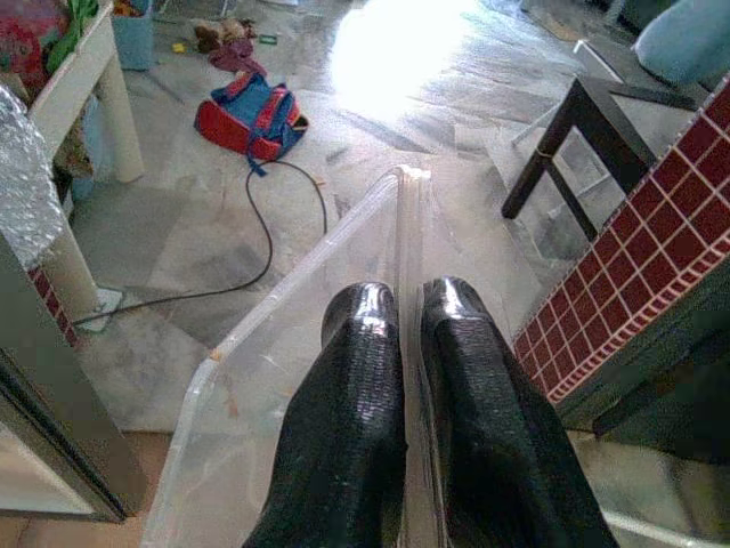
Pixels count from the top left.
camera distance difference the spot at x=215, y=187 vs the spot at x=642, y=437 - 9.7in.
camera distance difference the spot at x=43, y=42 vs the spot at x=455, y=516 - 24.0in.
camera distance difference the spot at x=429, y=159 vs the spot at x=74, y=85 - 25.7in.
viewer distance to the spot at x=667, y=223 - 23.1in.
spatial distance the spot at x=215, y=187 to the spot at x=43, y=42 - 18.4in.
